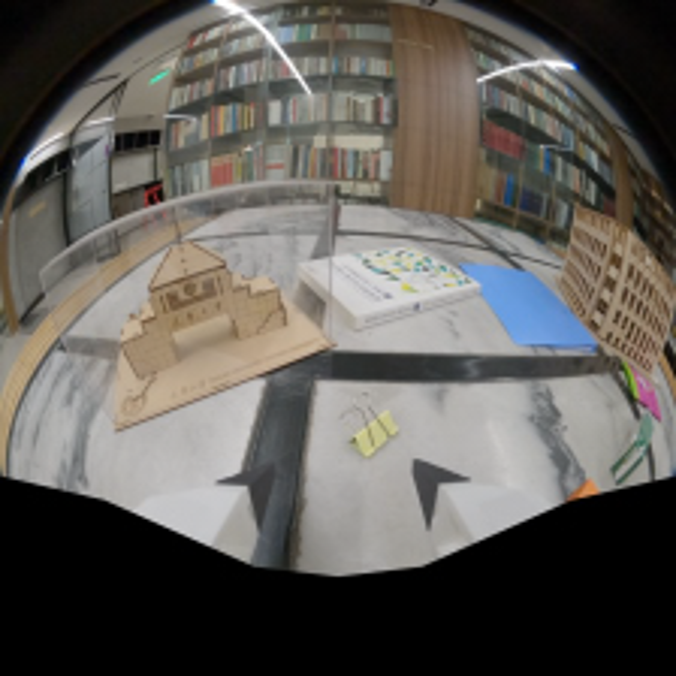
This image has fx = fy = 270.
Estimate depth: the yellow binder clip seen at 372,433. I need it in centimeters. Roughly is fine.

About 21 cm

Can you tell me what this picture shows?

A gripper is over a tabletop holding wooden models, a clip, a white book-like item and a blue flat item, with full bookshelves behind.

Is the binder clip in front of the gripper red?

No, the binder clip in front of the gripper is yellow.

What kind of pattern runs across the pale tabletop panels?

Grey marble-like veining

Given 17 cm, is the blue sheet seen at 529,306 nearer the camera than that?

Nope

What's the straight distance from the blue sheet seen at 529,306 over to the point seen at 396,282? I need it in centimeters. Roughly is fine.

About 28 cm

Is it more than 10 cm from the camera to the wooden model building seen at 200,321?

Yep

